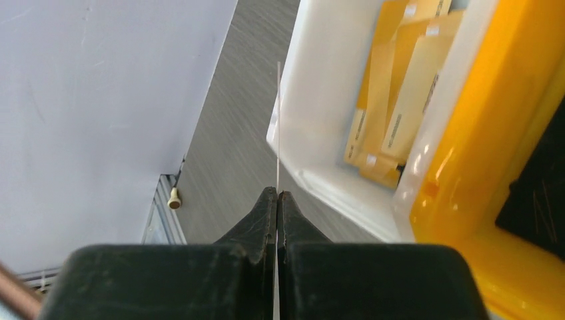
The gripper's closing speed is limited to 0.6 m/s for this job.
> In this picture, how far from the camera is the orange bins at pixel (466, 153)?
~116 mm
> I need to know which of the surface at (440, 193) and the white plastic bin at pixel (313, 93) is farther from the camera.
the white plastic bin at pixel (313, 93)
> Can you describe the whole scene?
A tilted view looks past dark gripper fingers at a grey surface. On the right, a white bin with flat yellow and cream pieces sits next to a glossy yellow-orange bin with something black in it. A large pale panel fills the left side.
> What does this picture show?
A dark gripper points down toward a grey surface, with a white bin holding flat yellow and cream items beside a yellow-orange bin.
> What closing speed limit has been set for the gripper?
The closing speed limit is 0.6 m/s.
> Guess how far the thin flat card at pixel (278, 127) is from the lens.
~207 mm
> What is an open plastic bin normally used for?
Holding and sorting items
